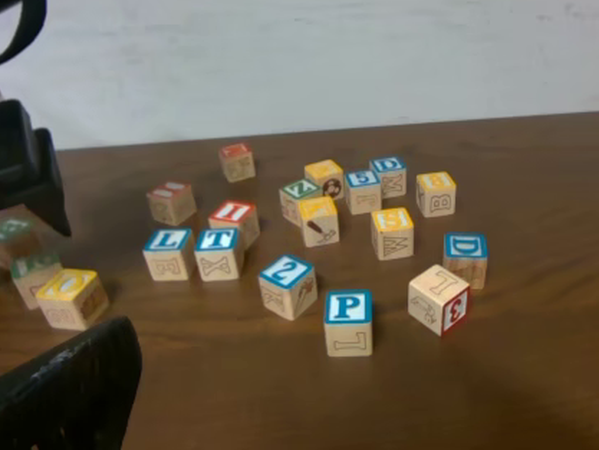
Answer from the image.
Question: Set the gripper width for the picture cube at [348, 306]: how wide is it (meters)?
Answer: approx. 0.029 meters

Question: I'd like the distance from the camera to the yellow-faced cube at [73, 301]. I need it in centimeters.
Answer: approx. 31.3 centimeters

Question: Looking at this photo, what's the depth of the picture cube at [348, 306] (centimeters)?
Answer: approx. 30.0 centimeters

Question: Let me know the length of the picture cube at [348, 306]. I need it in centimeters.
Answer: approx. 4.1 centimeters

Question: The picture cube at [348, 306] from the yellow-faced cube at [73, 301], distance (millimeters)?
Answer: approx. 187 millimeters

